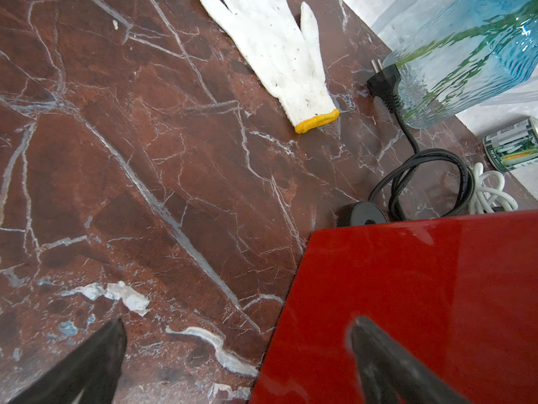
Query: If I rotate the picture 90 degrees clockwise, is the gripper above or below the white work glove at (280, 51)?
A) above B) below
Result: A
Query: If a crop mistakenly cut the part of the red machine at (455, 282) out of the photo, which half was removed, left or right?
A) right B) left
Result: A
